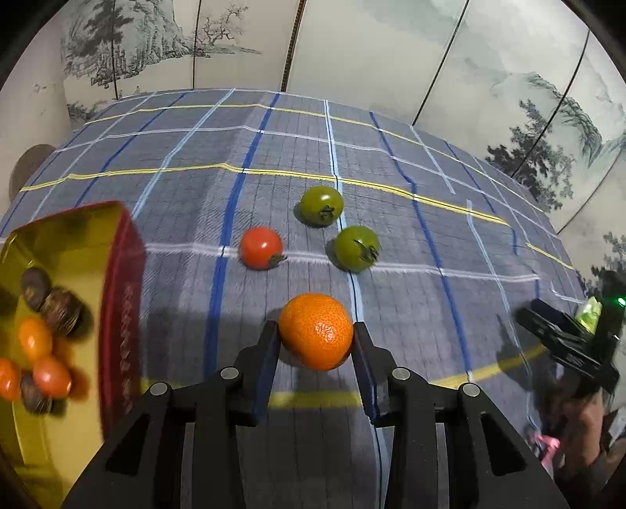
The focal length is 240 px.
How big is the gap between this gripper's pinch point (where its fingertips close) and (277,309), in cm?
4.3

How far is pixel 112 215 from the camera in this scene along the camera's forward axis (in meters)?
0.122

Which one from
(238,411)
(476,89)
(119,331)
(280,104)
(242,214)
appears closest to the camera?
(238,411)

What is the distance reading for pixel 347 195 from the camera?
9.85 inches

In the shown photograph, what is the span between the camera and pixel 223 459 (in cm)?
4.1

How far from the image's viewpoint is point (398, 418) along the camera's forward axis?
62 mm

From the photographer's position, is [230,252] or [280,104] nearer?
[230,252]

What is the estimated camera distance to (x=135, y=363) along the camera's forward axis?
113mm

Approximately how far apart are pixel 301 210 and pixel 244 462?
7.77 inches

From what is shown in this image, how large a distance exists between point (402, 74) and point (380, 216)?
71.8cm

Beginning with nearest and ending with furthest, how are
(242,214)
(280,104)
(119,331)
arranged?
(119,331), (242,214), (280,104)

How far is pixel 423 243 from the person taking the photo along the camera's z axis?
0.778ft

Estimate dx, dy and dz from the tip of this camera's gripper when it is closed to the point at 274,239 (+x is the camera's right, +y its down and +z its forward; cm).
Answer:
(-2.8, -5.3, 3.8)

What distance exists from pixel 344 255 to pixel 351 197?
3.79 inches

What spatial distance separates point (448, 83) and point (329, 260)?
34.18 inches

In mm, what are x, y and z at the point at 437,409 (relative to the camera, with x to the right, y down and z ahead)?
(40, 47, 60)

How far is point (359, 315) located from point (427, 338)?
0.063 m

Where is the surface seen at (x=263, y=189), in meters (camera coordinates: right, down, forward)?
(-0.050, -0.076, 0.229)

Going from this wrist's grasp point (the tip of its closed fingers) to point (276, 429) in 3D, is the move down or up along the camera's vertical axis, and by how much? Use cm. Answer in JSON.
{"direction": "down", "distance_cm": 6.4}

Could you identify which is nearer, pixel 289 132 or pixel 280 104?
pixel 289 132

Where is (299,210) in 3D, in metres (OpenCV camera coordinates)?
(-0.014, -0.052, 0.223)

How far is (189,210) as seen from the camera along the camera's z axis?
195 mm

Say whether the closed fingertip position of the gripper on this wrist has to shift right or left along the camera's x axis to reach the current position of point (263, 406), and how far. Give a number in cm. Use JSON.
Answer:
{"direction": "left", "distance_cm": 1.7}

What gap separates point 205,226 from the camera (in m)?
0.188

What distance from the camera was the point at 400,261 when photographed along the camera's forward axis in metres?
0.215

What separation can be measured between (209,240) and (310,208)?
88 millimetres

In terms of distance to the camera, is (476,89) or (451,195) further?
(476,89)
